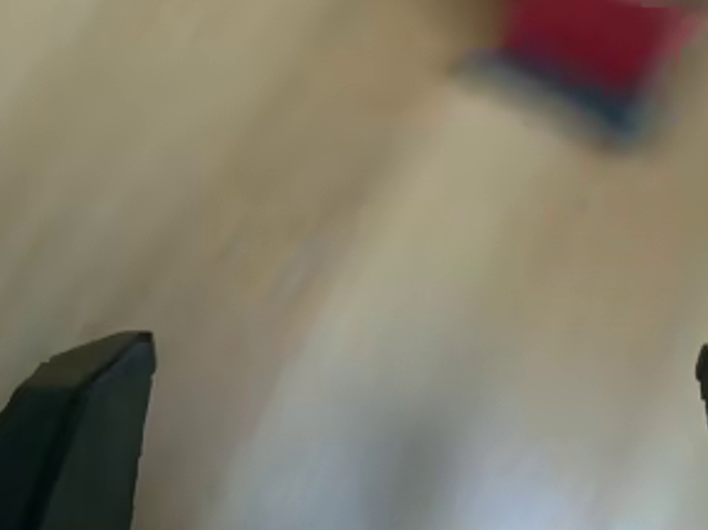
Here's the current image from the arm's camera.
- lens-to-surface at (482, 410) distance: 8.4 in
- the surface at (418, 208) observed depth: 8.9 in
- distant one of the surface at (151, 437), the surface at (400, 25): the surface at (400, 25)
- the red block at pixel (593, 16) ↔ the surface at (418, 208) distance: 2.2 in
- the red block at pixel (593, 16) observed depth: 8.3 in
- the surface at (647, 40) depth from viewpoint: 8.4 in
